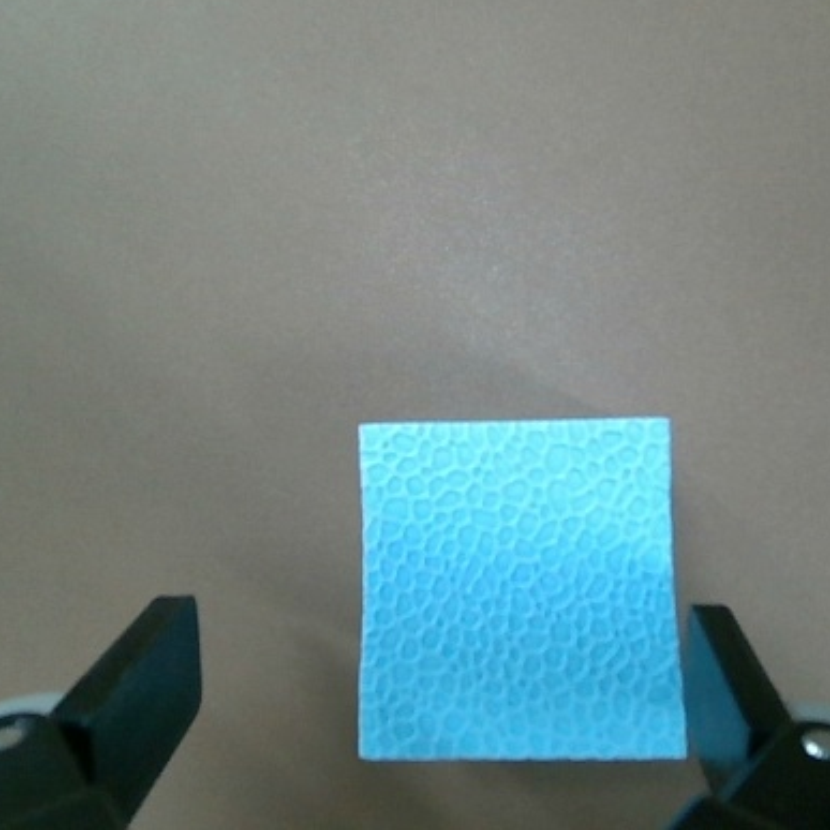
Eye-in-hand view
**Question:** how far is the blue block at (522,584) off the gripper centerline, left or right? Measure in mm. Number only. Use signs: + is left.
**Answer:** -14

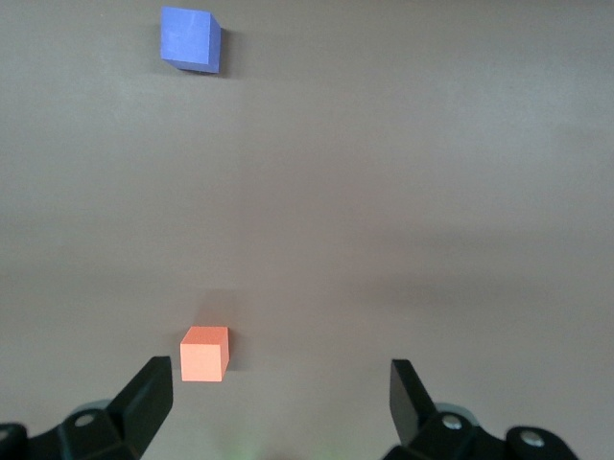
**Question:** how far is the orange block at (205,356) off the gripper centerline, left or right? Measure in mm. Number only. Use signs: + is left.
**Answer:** +141

